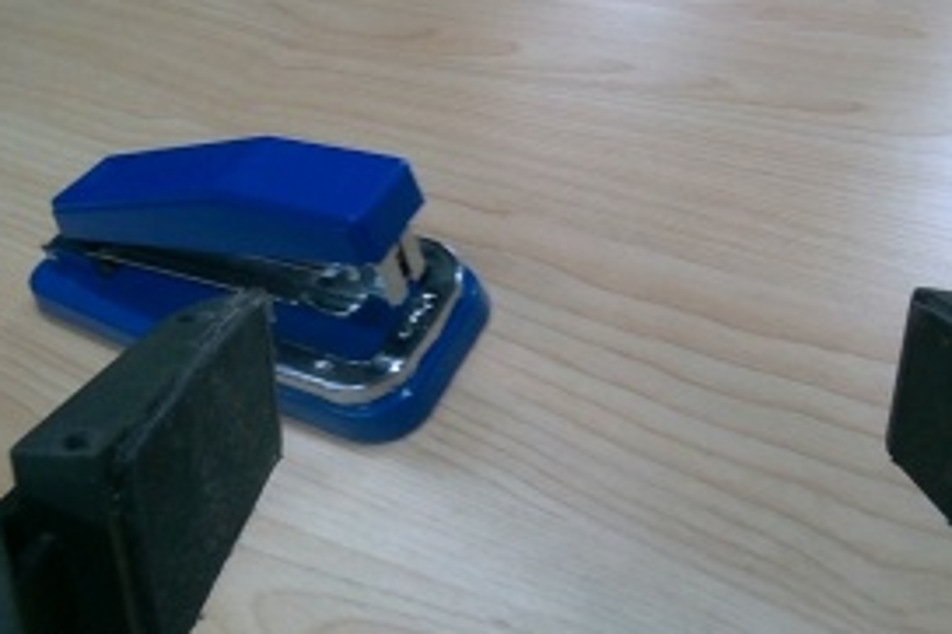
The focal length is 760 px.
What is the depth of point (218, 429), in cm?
8.0
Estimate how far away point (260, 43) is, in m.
0.340
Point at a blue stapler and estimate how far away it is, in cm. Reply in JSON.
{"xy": [264, 211], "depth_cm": 16.6}
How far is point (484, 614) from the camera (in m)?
0.151
